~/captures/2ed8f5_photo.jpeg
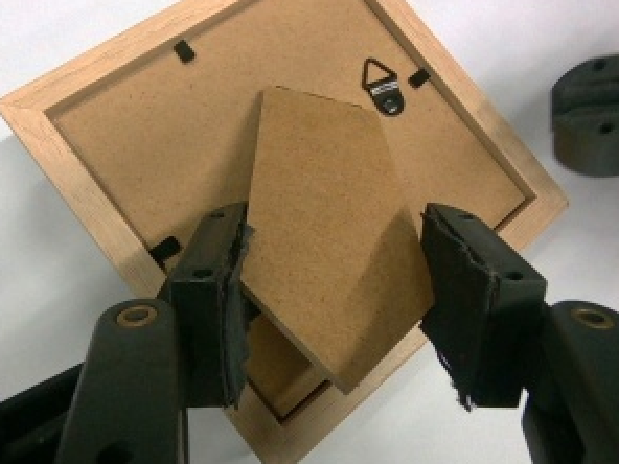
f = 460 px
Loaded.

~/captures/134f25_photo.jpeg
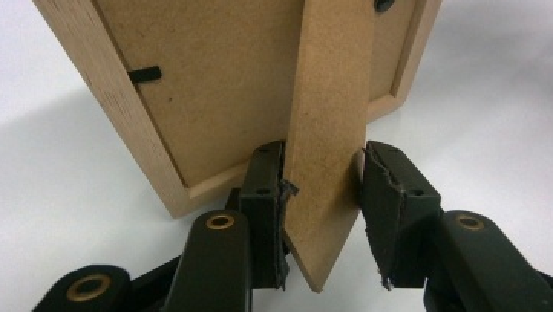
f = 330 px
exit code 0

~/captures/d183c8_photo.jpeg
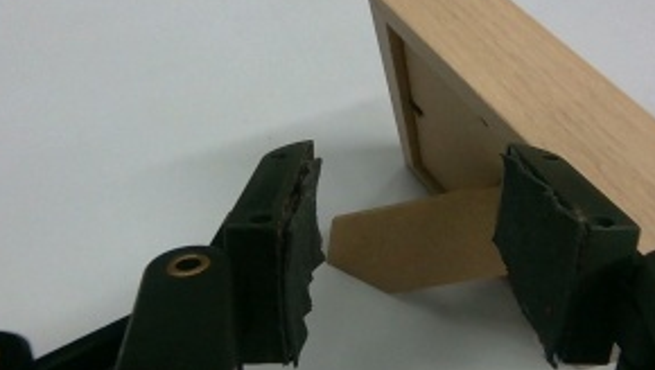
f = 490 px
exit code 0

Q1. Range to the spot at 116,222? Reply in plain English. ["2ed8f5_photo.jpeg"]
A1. The depth at the spot at 116,222 is 0.105 m.

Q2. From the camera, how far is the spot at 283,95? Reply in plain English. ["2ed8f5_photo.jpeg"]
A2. The depth of the spot at 283,95 is 0.123 m.

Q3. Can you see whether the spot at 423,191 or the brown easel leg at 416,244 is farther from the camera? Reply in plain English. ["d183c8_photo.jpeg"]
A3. Given the spot at 423,191 and the brown easel leg at 416,244, the farther one from the lens is the spot at 423,191.

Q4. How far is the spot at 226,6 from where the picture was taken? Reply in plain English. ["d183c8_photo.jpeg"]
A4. The camera is separated from the spot at 226,6 by 0.308 m.

